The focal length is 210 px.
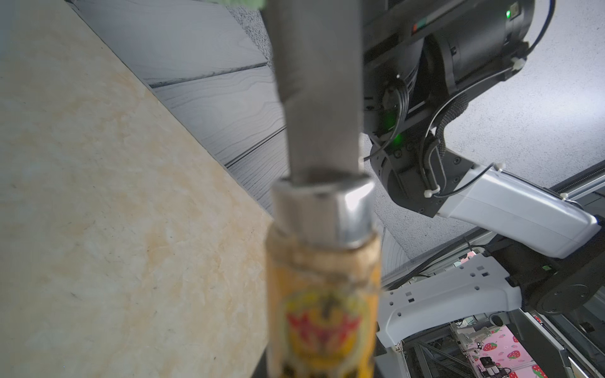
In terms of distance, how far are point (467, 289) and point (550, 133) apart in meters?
0.47

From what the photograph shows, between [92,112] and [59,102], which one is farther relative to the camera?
[92,112]

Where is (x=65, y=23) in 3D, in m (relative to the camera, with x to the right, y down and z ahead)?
(-0.389, -0.264, 0.337)

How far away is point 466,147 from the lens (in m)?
0.50

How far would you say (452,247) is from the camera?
604 millimetres

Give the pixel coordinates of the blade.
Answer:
(321, 98)

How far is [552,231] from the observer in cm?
22.1

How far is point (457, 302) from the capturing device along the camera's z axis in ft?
0.90

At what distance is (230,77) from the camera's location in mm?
458

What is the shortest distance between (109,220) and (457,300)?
43.9cm

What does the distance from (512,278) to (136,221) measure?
0.48 m

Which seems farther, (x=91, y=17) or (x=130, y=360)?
(x=91, y=17)

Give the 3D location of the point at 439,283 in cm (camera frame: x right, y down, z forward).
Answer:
(18.2, 11.0, 29.8)

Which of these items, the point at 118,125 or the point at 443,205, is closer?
the point at 443,205

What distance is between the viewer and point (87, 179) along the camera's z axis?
24.9cm

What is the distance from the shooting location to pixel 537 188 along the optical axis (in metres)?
0.21

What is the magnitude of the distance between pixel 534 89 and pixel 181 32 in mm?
736

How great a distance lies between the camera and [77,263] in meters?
0.21
